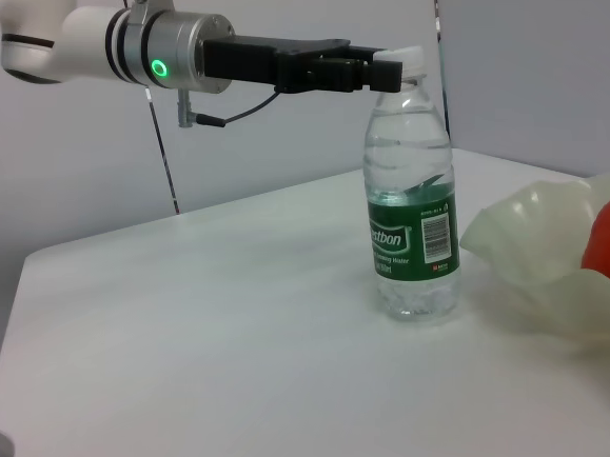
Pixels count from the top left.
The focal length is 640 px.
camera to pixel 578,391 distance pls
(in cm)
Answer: 35.0 centimeters.
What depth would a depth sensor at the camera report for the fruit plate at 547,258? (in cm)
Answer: 48.2 centimeters.
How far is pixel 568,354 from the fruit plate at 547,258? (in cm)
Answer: 11.3 centimeters.
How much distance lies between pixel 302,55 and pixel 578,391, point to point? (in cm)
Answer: 25.6 centimeters.
